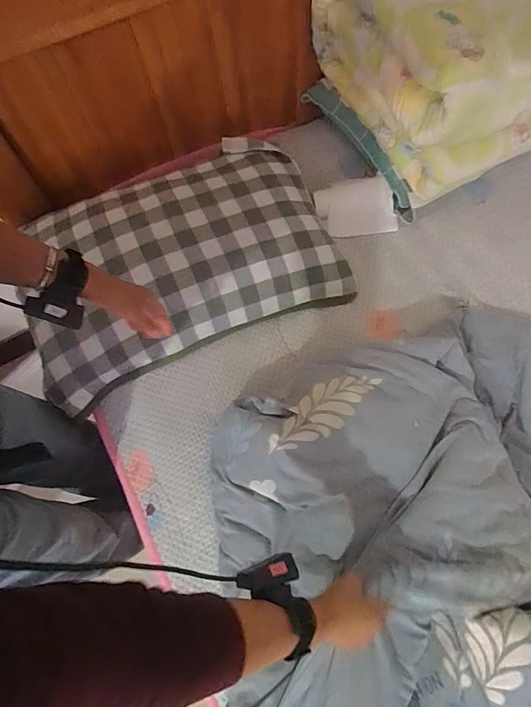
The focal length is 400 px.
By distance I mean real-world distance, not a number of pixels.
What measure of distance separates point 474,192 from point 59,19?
0.953m

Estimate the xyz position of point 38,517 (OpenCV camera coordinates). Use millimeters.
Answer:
(-377, 273, 667)

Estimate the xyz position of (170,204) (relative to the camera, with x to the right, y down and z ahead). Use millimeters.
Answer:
(-201, -316, 853)

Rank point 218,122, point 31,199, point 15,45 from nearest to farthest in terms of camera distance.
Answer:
point 15,45, point 31,199, point 218,122

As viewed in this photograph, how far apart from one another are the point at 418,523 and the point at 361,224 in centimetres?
65.4

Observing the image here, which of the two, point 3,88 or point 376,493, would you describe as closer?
point 376,493

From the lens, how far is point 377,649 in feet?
1.820

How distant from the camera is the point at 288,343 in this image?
860mm

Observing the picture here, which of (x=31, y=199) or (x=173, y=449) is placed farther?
(x=31, y=199)

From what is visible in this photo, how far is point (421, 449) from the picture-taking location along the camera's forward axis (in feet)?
2.081

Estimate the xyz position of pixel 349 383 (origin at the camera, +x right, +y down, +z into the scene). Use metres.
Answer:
(0.141, 0.050, 0.676)

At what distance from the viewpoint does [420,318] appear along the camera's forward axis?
84.7 centimetres

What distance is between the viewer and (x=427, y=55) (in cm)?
71.5

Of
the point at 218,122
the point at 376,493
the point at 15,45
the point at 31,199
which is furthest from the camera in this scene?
the point at 218,122

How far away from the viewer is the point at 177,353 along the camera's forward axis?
0.832 meters

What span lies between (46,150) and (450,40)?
821 mm

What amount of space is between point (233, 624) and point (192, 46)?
1102 millimetres

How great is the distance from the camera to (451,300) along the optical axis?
2.837ft

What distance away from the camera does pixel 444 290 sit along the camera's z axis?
2.874 feet

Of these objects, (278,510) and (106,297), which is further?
(278,510)

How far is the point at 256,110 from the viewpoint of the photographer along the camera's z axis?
1.083m

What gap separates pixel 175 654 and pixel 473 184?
1.118 meters

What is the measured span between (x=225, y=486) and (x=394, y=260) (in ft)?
2.026
